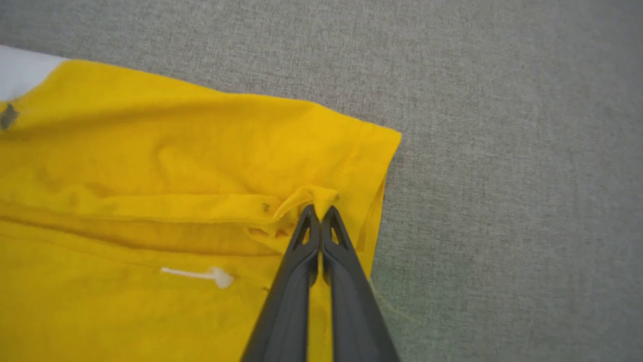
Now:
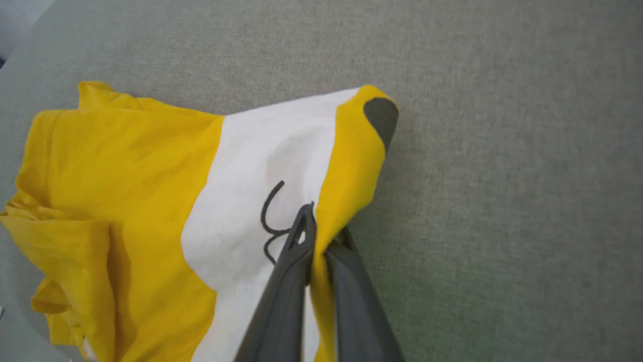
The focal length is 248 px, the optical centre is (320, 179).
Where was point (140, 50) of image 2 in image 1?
out of view
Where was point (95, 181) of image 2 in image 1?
out of view
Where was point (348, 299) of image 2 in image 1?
on the gripper
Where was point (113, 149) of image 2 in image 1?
out of view
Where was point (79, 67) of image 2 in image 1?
out of view
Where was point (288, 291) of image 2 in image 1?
on the gripper
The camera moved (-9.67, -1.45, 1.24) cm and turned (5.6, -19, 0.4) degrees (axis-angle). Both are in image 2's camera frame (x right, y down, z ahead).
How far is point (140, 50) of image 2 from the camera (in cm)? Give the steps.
In image 1: out of view, so can't triangulate
Depth by eye: about 23.5 cm
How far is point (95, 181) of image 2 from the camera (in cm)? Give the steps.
In image 1: out of view, so can't triangulate
Depth by eye: about 15.2 cm
